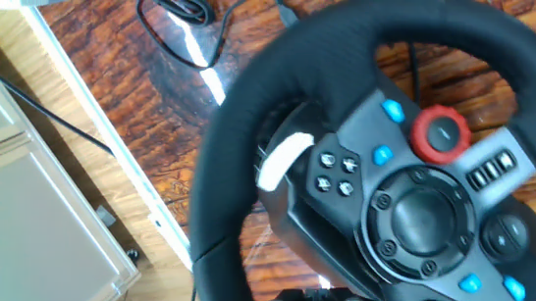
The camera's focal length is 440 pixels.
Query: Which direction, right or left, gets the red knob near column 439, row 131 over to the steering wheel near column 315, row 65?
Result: left
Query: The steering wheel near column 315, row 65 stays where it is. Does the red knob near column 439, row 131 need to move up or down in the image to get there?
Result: up
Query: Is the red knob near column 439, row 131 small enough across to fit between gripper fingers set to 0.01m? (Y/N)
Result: N
